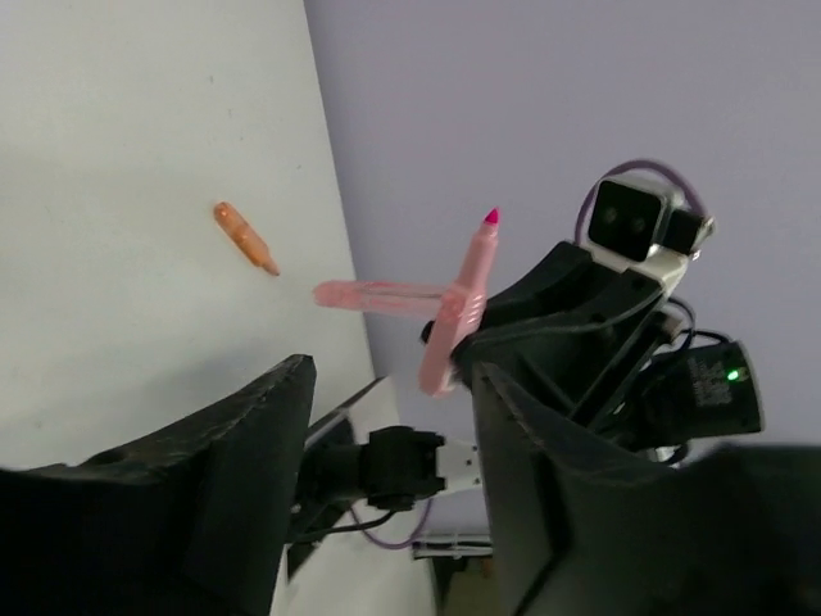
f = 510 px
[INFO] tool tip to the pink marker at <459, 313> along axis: 4.0 centimetres
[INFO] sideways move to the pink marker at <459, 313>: Right by 2.4 centimetres
